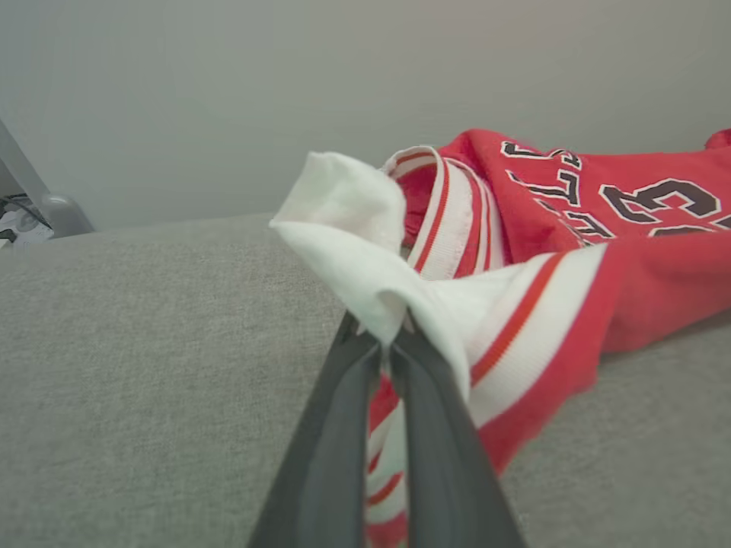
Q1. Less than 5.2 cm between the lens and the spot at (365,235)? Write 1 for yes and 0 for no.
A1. 0

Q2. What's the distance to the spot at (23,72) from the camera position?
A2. 33.5 cm

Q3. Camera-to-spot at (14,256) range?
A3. 21.5 cm

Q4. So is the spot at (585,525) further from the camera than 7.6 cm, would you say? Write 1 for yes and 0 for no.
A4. 1

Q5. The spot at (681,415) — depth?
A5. 13.8 cm

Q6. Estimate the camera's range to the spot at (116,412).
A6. 14.0 cm

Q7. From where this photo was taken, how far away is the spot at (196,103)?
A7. 37.7 cm

